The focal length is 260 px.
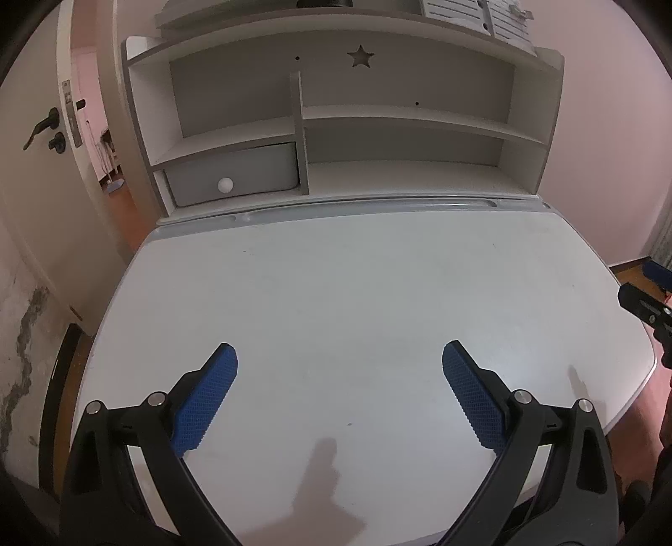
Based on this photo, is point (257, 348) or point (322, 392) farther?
point (257, 348)

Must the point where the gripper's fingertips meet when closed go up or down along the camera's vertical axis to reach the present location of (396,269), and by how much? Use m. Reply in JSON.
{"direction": "up", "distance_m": 0.039}

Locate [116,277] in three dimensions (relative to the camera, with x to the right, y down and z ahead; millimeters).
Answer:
(-555, 11, 470)

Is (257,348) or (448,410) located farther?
(257,348)

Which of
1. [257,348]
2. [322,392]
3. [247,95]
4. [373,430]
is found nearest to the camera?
[373,430]

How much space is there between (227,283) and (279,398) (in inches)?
5.59

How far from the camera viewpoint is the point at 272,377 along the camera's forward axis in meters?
0.192

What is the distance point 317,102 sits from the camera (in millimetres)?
405

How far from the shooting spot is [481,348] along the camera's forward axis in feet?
0.660

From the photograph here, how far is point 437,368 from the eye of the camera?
19.3 cm

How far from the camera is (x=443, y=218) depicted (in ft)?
1.126

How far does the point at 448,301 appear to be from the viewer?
241 millimetres

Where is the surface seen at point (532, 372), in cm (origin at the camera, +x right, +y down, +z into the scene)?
(18.1, 9.2, 17.6)

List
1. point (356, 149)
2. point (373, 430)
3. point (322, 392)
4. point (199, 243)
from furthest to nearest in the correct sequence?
point (356, 149) > point (199, 243) > point (322, 392) > point (373, 430)

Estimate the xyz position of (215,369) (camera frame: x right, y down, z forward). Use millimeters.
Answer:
(-47, 37, 86)

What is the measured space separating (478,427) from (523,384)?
0.161m

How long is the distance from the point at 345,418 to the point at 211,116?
1.718 feet

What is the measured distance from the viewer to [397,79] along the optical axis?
0.380m

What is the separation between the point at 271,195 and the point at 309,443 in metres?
0.352

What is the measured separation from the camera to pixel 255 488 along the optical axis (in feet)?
0.417

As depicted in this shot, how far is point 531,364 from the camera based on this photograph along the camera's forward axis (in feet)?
0.598

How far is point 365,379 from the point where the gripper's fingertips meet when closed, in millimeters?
80

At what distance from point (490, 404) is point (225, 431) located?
182mm

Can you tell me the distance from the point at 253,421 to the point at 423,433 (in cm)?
12.6

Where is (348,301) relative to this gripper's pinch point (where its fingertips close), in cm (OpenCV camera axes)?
(1.0, -0.8, 11.4)

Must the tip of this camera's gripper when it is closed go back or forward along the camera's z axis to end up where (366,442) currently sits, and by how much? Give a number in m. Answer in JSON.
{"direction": "forward", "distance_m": 0.024}
